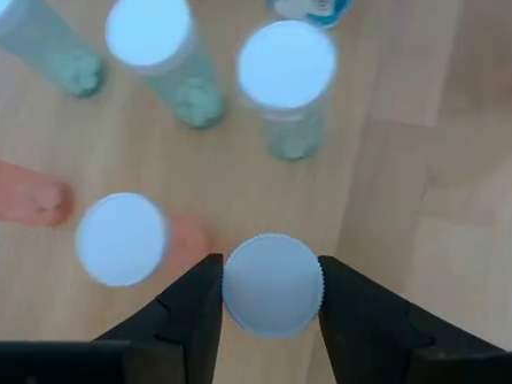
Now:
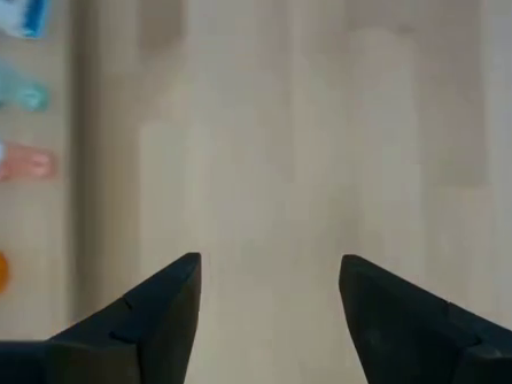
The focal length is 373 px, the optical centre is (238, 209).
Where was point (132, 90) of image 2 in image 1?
[421, 157]
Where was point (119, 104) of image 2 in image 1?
[391, 173]
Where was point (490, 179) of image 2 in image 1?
out of view
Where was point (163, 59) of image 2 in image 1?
[492, 123]
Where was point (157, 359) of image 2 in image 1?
on the gripper
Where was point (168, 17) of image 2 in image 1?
out of view
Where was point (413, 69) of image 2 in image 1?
out of view
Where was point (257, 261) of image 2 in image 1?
out of view
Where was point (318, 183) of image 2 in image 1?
out of view
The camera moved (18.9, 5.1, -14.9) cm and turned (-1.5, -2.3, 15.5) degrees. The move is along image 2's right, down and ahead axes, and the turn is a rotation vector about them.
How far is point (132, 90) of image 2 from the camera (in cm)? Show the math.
Match in image 1: (421, 157)
Lens distortion: small
With the camera's turn undone = (421, 157) rotated by (1.5, 2.3, -15.5) degrees = (418, 96)
Parallax in x = 418 - 132 = 286 px
Pixels from centre = 418 - 238 = 180 px
Depth = (focal length * move right - pixels from centre * move ahead) / parallax = (373 * 18.9 - 180 * (-14.9)) / 286 = (7049.7 - (-2682)) / 286 = 9731.7 / 286 = 34.0 cm
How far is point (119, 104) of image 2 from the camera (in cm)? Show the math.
Match in image 1: (391, 173)
Lens distortion: small
With the camera's turn undone = (391, 173) rotated by (1.5, 2.3, -15.5) degrees = (392, 120)
Parallax in x = 392 - 119 = 273 px
Pixels from centre = 392 - 238 = 154 px
Depth = (focal length * move right - pixels from centre * move ahead) / parallax = (373 * 18.9 - 154 * (-14.9)) / 273 = (7049.7 - (-2294.6)) / 273 = 9344.3 / 273 = 34.2 cm
